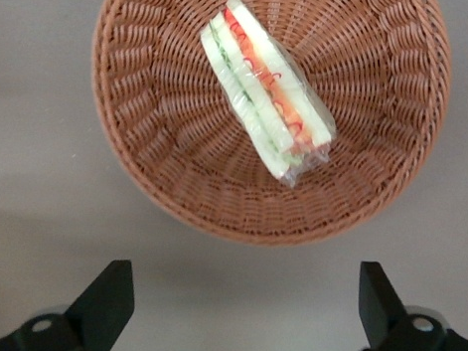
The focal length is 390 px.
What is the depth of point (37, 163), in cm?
40.5
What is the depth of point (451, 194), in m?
0.404
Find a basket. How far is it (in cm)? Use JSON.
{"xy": [156, 168], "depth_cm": 36.0}
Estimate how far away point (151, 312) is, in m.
0.473
